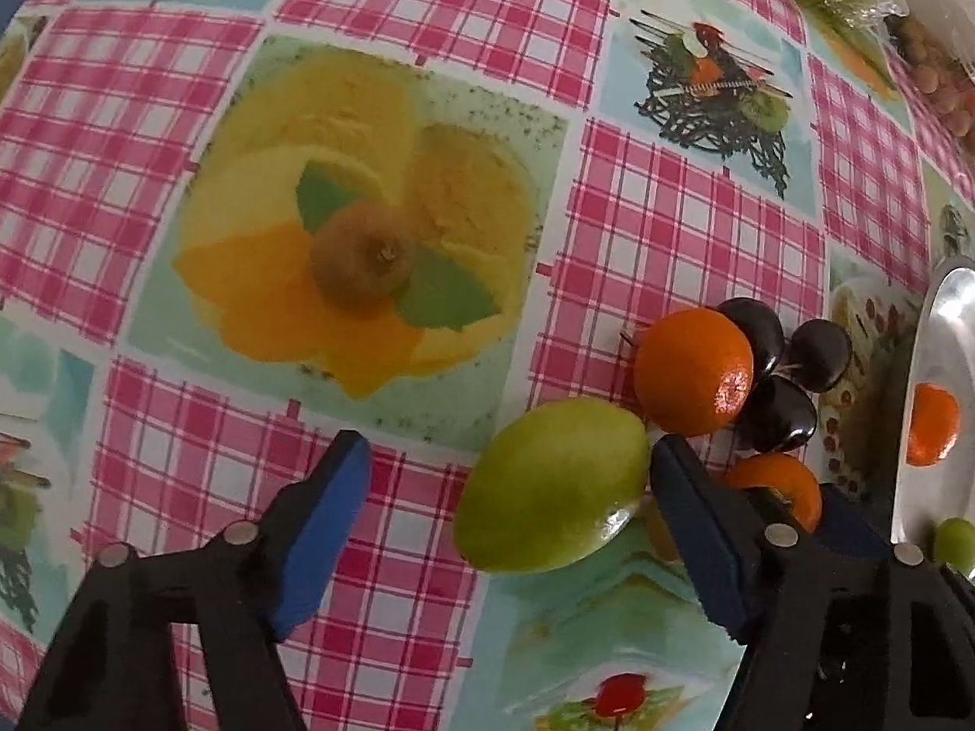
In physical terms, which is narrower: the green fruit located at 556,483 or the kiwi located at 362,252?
The kiwi
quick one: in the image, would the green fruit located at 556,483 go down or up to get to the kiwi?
Up
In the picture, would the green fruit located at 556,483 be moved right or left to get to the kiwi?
Left
